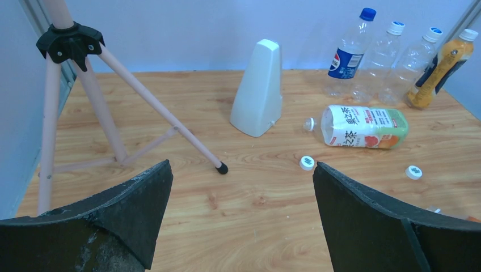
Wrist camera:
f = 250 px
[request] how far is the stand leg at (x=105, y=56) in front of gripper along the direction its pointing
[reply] Looks like 6.9 inches.
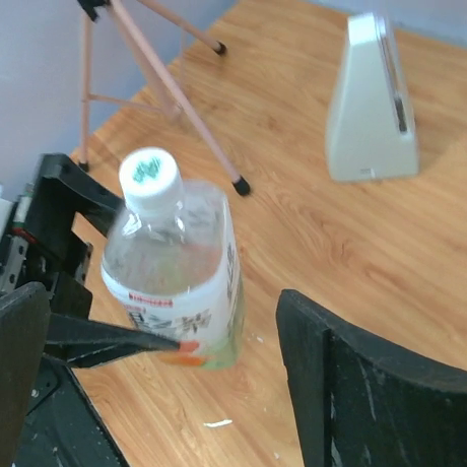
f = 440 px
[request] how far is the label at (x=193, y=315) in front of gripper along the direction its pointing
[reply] Looks like 2.0 inches.
